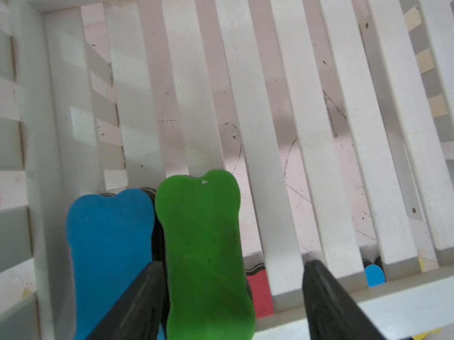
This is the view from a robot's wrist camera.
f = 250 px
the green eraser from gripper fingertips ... 0.026 m.
